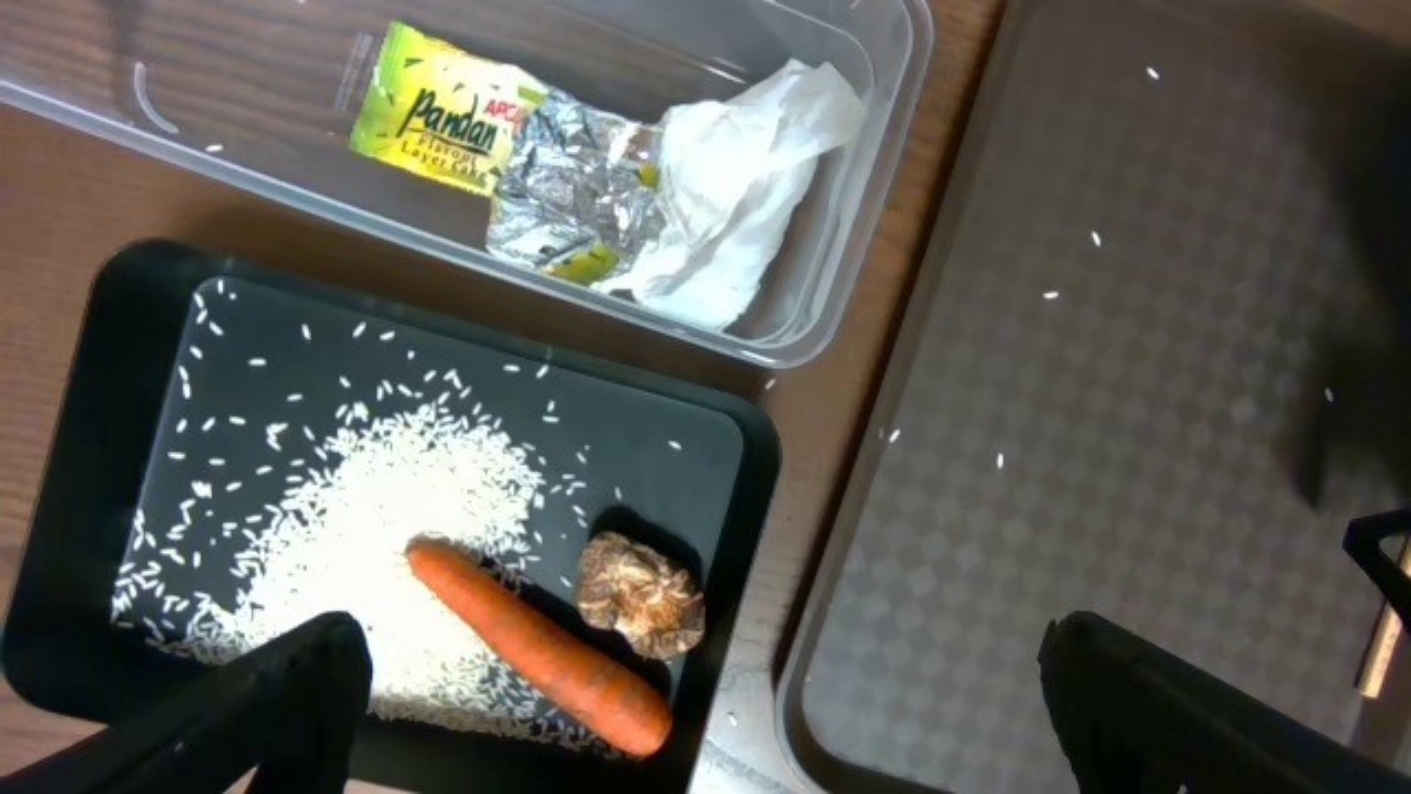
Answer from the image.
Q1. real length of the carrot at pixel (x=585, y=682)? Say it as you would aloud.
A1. Fourteen centimetres.

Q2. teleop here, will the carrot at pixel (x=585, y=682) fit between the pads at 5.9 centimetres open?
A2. Yes.

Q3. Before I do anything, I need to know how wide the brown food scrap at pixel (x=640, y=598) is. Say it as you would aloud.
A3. Four centimetres.

